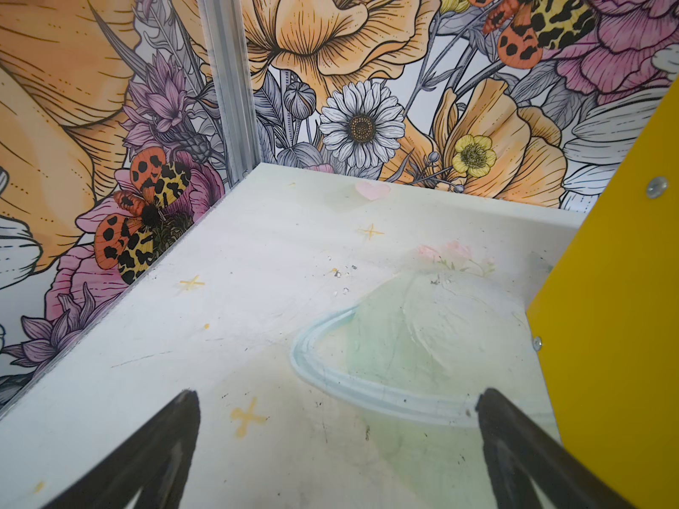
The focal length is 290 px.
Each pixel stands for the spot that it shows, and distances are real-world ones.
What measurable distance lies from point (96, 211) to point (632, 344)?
411 mm

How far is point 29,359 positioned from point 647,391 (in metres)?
0.420

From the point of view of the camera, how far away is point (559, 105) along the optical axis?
350mm

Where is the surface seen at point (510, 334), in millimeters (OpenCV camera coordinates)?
(144, 63, 244)

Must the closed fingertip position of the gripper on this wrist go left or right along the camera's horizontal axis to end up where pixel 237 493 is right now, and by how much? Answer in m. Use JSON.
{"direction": "left", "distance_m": 0.056}

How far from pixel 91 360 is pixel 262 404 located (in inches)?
5.26

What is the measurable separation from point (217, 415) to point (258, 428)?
0.029m

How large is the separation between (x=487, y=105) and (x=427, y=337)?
0.305m

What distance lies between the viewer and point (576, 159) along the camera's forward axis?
380mm

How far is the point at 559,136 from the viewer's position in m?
0.369

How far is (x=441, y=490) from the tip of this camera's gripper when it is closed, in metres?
0.121

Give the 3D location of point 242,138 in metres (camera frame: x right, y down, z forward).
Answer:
(-0.154, -0.174, 0.450)

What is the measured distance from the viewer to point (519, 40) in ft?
1.062

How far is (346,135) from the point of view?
0.439m

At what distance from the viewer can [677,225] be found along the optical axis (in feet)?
0.444

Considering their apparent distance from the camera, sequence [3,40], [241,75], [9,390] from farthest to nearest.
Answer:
[241,75], [9,390], [3,40]

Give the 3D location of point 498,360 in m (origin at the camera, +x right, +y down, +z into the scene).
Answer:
(0.124, 0.077, 0.226)

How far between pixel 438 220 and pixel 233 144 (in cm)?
33.3

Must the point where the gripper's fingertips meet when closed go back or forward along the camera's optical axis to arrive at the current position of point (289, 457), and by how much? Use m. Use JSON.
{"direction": "forward", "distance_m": 0.080}

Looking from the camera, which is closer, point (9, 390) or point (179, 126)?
point (9, 390)

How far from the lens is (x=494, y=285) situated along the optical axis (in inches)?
11.20

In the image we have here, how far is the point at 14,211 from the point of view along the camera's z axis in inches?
8.36

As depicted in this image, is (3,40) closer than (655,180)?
No

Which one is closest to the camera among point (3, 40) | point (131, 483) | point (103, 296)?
point (131, 483)

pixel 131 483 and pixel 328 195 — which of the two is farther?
pixel 328 195

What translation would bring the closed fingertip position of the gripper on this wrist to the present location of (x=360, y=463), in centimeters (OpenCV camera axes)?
(1.3, 6.9, 8.0)

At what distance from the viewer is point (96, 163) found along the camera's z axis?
0.264 m
